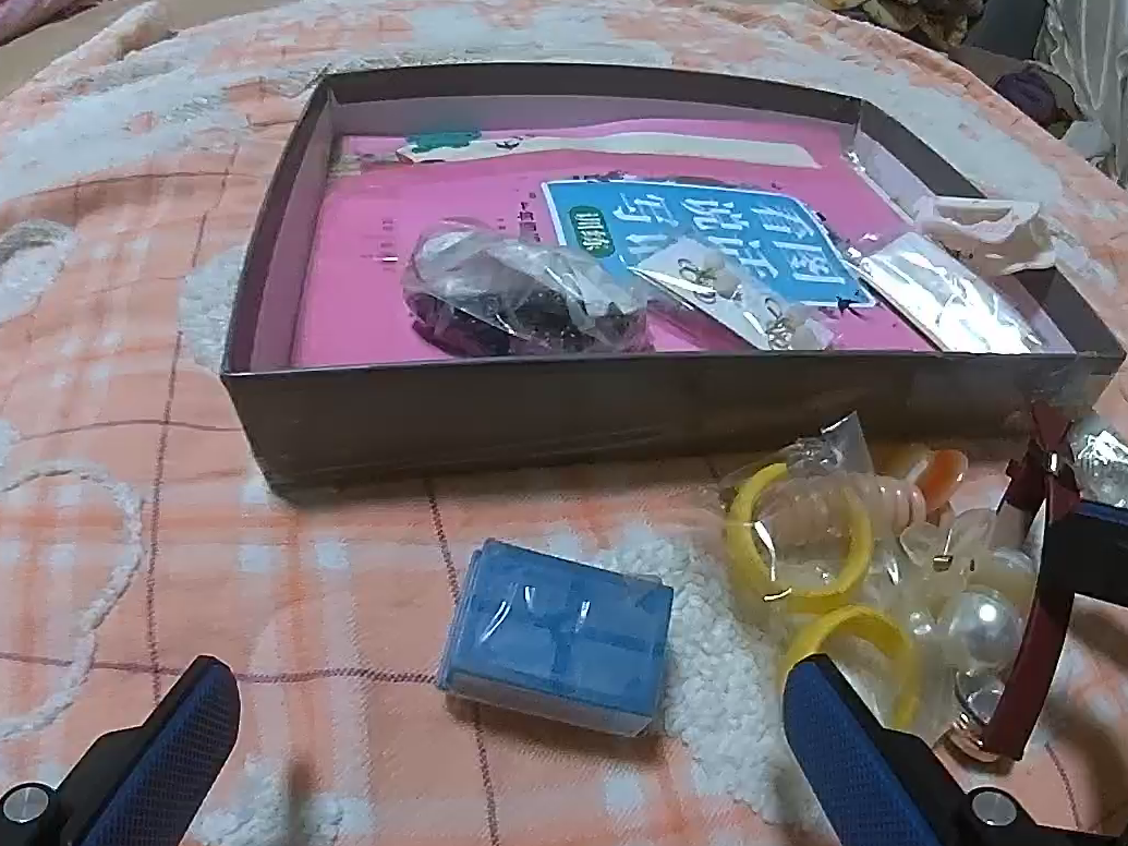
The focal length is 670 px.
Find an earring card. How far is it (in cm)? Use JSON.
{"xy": [738, 301], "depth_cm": 20.5}
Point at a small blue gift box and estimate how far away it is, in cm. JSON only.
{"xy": [558, 650], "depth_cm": 12.5}
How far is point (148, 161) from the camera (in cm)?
27.1
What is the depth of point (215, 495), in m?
0.168
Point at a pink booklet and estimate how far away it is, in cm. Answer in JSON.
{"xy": [356, 268], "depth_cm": 23.0}
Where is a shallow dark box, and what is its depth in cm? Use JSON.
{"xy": [618, 421], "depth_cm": 16.5}
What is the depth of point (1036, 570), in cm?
13.0
